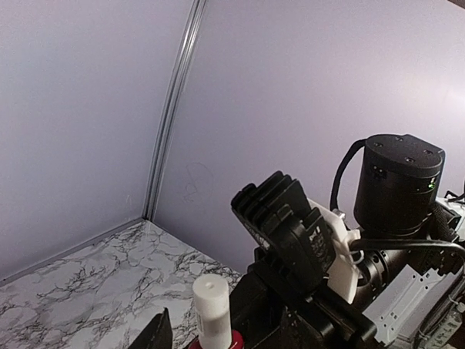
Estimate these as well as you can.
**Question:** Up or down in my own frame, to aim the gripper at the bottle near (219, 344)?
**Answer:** Down.

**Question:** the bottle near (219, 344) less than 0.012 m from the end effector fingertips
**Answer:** No.

